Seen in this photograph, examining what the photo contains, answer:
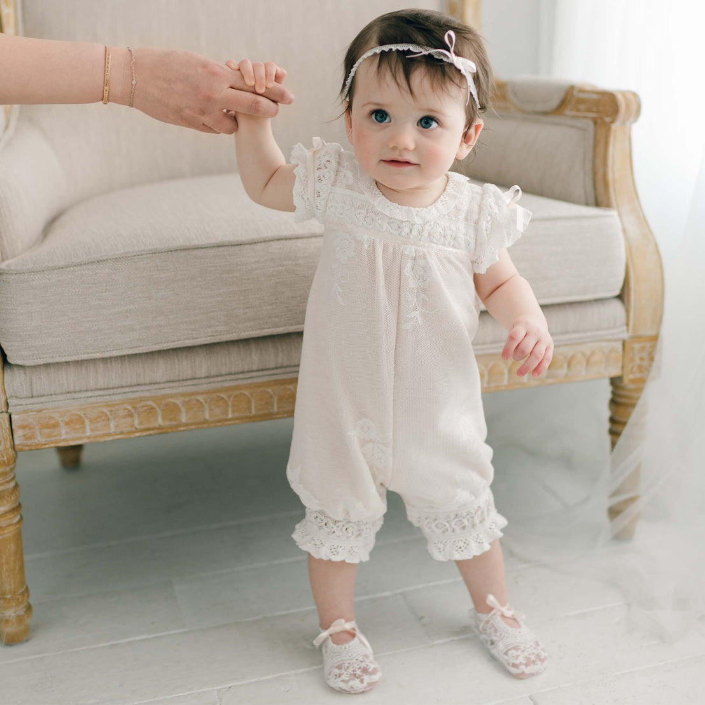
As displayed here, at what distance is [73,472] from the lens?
5.47ft

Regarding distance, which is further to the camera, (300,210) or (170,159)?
(170,159)

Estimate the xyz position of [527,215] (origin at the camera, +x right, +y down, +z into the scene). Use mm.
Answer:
(204, -160, 1000)

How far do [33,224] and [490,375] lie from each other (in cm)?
67

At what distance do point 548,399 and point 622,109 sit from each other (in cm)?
70

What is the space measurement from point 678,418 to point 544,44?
43.7 inches

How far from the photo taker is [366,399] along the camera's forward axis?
1001 mm

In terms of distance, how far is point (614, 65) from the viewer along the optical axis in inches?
68.1

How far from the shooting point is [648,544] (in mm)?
1325

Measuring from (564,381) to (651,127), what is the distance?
56cm

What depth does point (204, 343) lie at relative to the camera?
3.71ft

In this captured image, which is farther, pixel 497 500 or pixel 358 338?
pixel 497 500

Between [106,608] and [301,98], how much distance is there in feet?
3.25

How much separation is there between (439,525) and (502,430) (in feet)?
2.35

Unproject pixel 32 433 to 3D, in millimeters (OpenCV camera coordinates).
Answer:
(-409, 104, 1092)

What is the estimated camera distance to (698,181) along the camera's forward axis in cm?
127

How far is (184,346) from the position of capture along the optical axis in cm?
113

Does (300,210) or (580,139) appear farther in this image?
(580,139)

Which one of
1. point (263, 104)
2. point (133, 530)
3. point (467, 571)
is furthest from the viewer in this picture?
point (133, 530)

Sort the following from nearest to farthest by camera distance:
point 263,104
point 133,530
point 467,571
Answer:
point 263,104 → point 467,571 → point 133,530

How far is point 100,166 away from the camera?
1.56 metres

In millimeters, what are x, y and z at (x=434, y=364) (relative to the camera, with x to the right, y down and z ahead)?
(96, 15, 1000)

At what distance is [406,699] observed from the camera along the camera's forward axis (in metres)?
1.03
